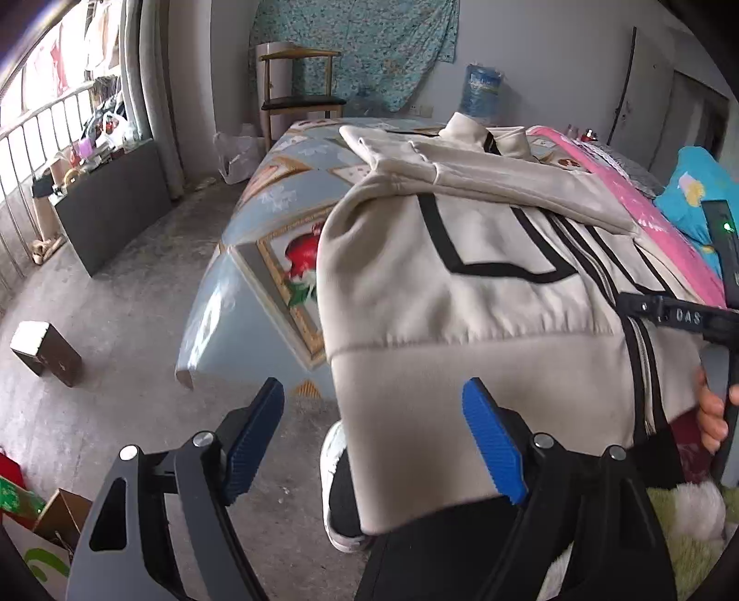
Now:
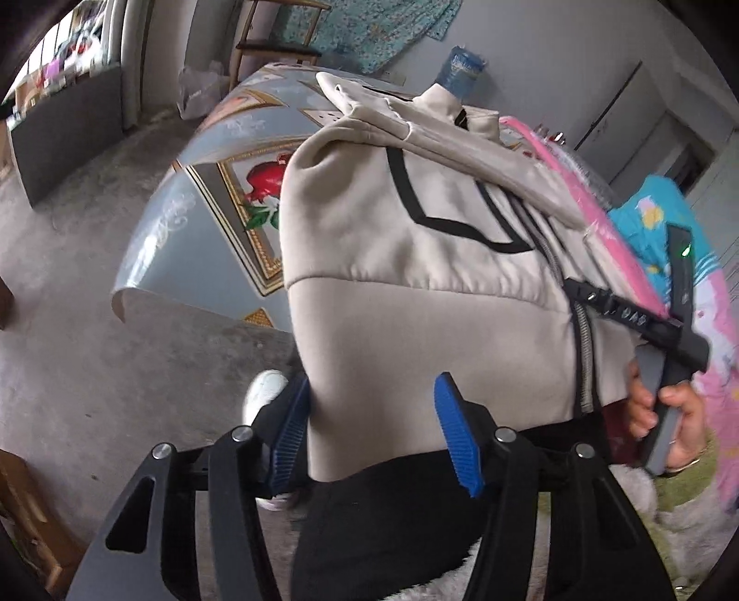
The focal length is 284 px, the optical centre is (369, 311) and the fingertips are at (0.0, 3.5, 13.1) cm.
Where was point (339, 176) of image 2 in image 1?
[371, 239]
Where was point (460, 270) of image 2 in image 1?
[500, 316]
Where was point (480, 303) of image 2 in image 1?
[522, 346]
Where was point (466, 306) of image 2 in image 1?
[508, 352]
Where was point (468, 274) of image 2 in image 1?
[508, 318]
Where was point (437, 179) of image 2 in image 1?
[472, 218]
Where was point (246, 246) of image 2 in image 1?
[290, 324]
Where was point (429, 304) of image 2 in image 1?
[469, 358]
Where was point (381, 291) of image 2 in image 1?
[419, 354]
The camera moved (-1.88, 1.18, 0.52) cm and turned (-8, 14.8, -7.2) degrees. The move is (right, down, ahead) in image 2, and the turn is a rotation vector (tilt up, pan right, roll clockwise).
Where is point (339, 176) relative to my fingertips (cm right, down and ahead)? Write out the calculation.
Match in image 1: (371, 239)
Lens distortion: too large to triangulate
Depth ≈ 17.1 cm
Right of the camera ≈ -2.0 cm
Down from the camera ≈ -8.8 cm
From the fingertips = (right, down, depth) - fingertips = (-2.0, -8.8, 17.1) - (0.0, 3.5, 13.1) = (-2.0, -12.3, 4.0) cm
Between the fingers? no
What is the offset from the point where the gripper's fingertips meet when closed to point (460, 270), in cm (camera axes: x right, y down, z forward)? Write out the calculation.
Match in image 1: (500, 316)
Lens distortion: too large to triangulate
Depth ≈ 16.0 cm
Right of the camera ≈ 5.4 cm
Down from the camera ≈ -2.4 cm
From the fingertips = (right, down, depth) - fingertips = (5.4, -2.4, 16.0) - (0.0, 3.5, 13.1) = (5.4, -5.9, 2.9) cm
Between the fingers? no
